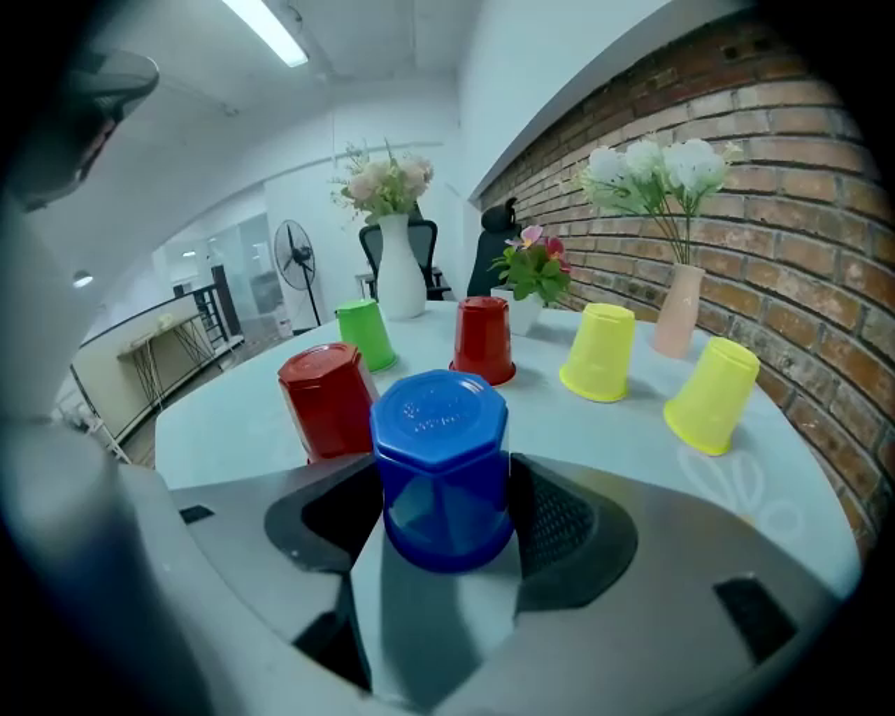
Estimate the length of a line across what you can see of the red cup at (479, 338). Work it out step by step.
True size ≈ 5.3 cm
Edge pixels: (455, 335), (509, 343)
Apparent size = sqrt((509 - 455)^2 + (343 - 335)^2) = 55 px
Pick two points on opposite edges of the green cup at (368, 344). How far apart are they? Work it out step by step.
True size ≈ 8.4 cm
Edge pixels: (352, 300), (377, 369)
Apparent size = sqrt((377 - 352)^2 + (369 - 300)^2) = 73 px
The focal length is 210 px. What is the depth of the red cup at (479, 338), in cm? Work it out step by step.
Depth = focal length * true size / apparent size = 210 * 5.3 / 55 = 20.2 cm
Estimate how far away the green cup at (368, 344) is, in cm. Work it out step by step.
Depth = focal length * true size / apparent size = 210 * 8.4 / 73 = 24.2 cm
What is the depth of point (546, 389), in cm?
19.4
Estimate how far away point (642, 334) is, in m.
0.293
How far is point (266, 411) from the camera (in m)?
0.181
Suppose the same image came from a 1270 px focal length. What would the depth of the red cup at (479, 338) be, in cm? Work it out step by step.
Depth = focal length * true size / apparent size = 1270 * 5.3 / 55 = 122.4 cm
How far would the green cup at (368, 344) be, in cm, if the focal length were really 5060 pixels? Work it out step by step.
Depth = focal length * true size / apparent size = 5060 * 8.4 / 73 = 582.2 cm
